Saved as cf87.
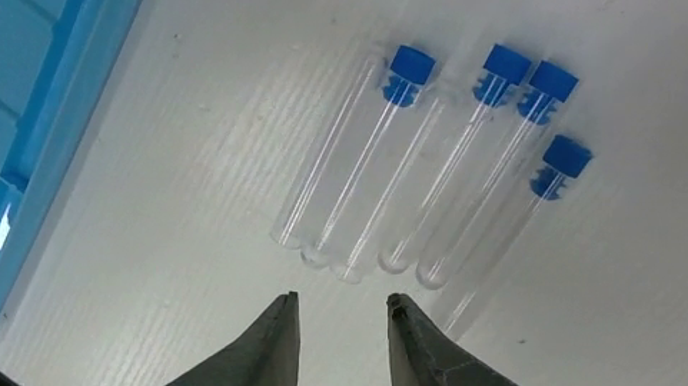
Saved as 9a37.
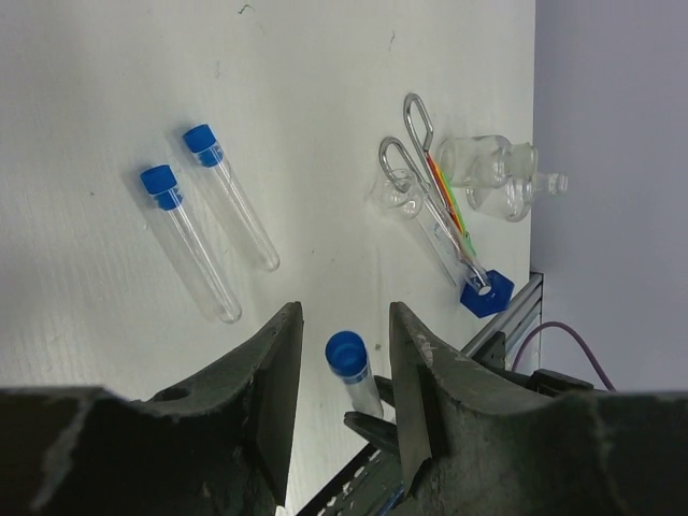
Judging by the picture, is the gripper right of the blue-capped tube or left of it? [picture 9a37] right
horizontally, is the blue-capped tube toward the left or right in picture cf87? right
